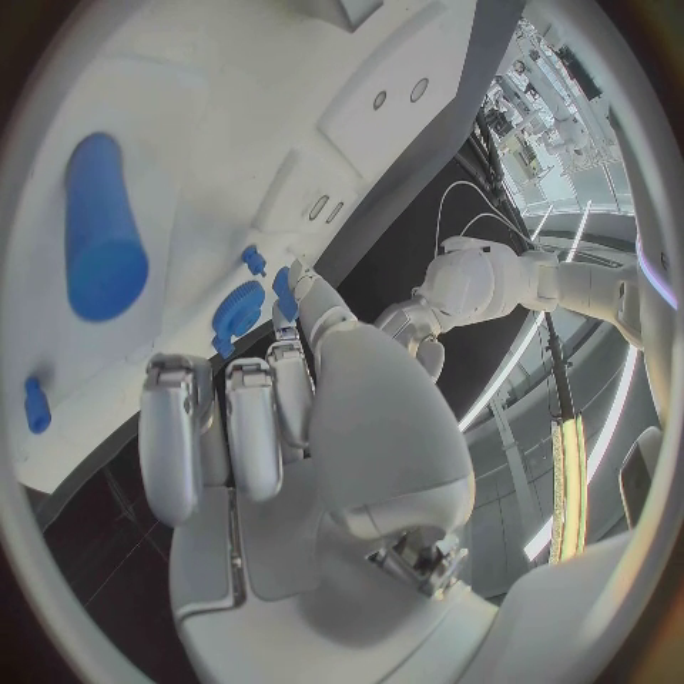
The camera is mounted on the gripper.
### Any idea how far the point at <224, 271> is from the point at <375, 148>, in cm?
15.6 cm.

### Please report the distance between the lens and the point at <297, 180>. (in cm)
10.8 cm.

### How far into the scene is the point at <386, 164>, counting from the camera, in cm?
18.9 cm.

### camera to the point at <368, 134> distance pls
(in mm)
115 mm.

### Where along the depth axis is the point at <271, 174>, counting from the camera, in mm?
93 mm.

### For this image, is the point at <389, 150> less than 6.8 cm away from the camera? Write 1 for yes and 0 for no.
0

